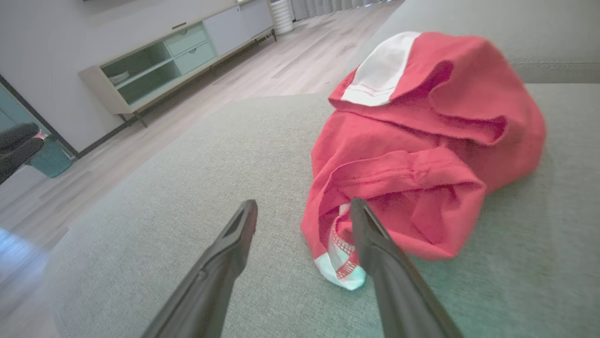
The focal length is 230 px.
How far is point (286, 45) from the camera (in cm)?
251.4
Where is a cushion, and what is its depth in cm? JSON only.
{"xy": [542, 31], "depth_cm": 38.0}
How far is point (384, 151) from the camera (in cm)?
15.9
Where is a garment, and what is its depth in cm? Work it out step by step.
Location: (432, 136)
Endpoints: (315, 260), (501, 55)
Apparent size = sqrt((501 - 315)^2 + (260 - 55)^2) = 277 px
True size ≈ 18.1 cm
Depth = focal length * true size / apparent size = 230 * 18.1 / 277 = 15.0 cm
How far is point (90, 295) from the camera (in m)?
0.24
